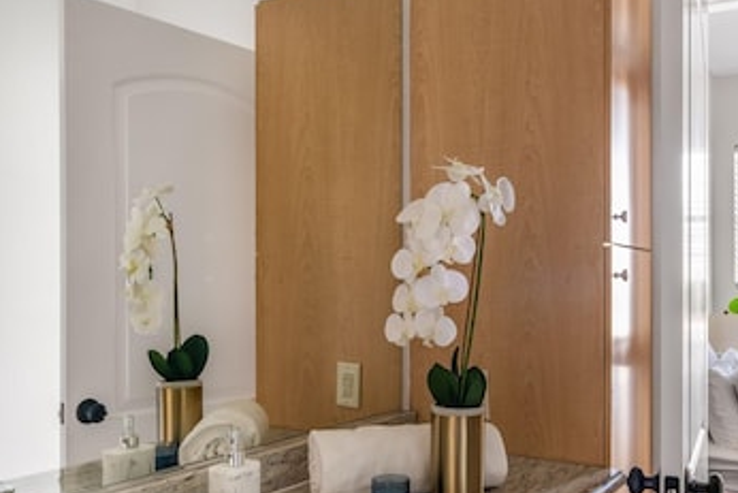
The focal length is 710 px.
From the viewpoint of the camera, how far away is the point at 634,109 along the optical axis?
5.93 feet

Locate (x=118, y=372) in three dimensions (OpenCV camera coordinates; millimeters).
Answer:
(-408, 211, 1228)

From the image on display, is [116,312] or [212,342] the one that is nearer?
[116,312]

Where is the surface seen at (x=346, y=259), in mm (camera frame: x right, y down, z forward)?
(-51, 36, 1851)

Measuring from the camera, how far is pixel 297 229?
1.72m

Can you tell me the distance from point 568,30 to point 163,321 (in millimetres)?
1111

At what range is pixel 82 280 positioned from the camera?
1155mm

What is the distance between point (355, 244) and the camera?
187 centimetres

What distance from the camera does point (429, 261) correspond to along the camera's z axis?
132 centimetres

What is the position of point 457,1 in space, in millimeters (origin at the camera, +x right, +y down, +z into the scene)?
(233, -622, 1854)

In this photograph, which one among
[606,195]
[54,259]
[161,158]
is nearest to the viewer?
[54,259]

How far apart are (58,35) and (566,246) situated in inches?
43.3

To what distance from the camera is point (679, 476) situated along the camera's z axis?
3.63 feet

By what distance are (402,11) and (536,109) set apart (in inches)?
20.5

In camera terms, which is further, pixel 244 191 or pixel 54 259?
pixel 244 191

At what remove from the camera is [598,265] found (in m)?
1.61

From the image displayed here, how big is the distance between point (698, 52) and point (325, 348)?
114cm

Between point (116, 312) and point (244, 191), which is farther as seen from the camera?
point (244, 191)

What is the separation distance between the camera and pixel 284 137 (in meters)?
1.66

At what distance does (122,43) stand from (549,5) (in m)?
0.98

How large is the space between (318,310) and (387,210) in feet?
1.11

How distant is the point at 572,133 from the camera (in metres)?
1.66

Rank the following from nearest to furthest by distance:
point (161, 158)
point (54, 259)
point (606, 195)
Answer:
point (54, 259) < point (161, 158) < point (606, 195)
